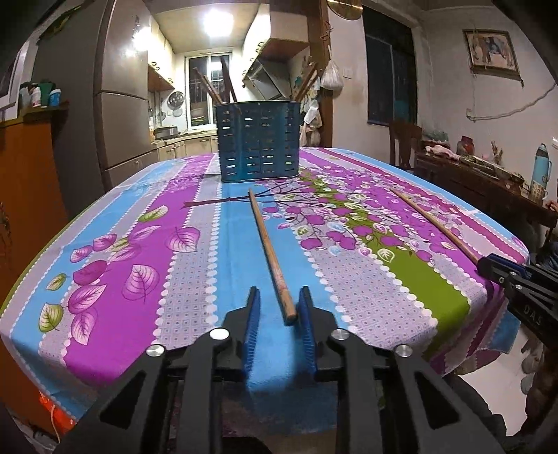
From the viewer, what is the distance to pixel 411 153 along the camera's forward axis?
67.84 inches

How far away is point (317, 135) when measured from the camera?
1565mm

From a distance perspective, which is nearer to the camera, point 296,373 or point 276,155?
point 296,373

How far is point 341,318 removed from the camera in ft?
0.392

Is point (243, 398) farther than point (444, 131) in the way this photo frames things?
No

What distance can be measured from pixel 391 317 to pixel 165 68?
129.49 inches

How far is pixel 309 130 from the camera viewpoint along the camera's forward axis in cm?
155.4

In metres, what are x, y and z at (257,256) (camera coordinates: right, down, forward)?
(-0.017, 0.015, 0.178)

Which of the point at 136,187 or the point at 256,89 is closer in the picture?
the point at 136,187

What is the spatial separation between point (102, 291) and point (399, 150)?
7.309 ft

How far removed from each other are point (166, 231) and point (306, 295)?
180 millimetres

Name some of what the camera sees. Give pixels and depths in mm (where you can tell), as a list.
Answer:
- blue thermos [540,167]
- flowered tablecloth [105,279]: 145 mm
- dark wooden sideboard [481,189]
- blue perforated utensil holder [258,143]: 339 mm
- fridge [118,115]: 668 mm
- orange cabinet [24,196]

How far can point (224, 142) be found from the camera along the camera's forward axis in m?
0.336

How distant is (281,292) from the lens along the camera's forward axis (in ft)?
0.444

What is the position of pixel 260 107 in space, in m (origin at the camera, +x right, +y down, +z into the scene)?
(-0.028, -0.214, 0.306)

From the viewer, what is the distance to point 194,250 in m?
0.185

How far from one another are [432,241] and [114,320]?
11.76 inches

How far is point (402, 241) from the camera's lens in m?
0.192
